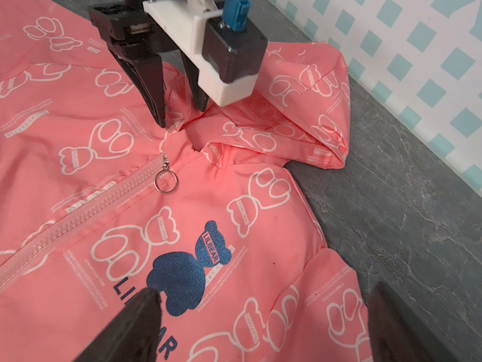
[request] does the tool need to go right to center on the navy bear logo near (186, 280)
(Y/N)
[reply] N.
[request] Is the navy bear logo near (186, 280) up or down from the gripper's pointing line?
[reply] Down.
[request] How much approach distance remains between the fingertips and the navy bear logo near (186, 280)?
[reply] 9.7 cm.
